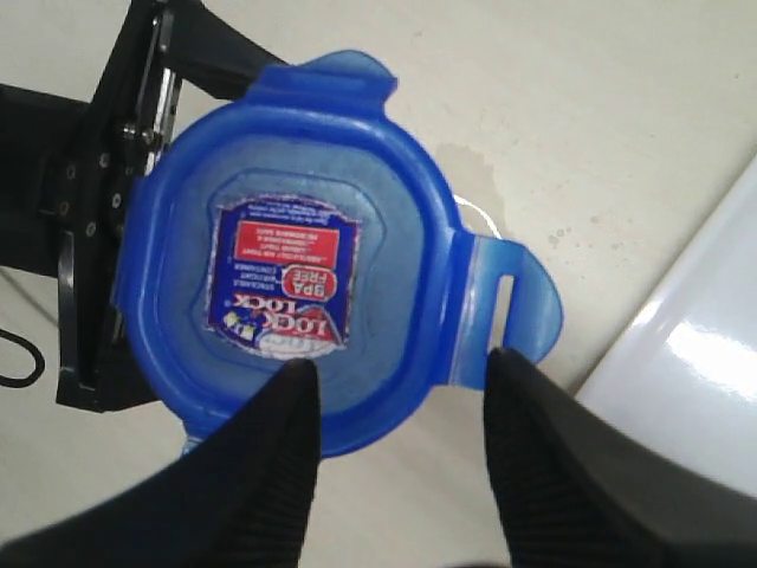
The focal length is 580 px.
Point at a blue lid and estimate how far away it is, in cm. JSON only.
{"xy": [296, 230], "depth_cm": 14.3}
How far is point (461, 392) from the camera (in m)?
0.31
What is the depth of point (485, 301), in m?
0.14
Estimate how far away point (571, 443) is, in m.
0.08
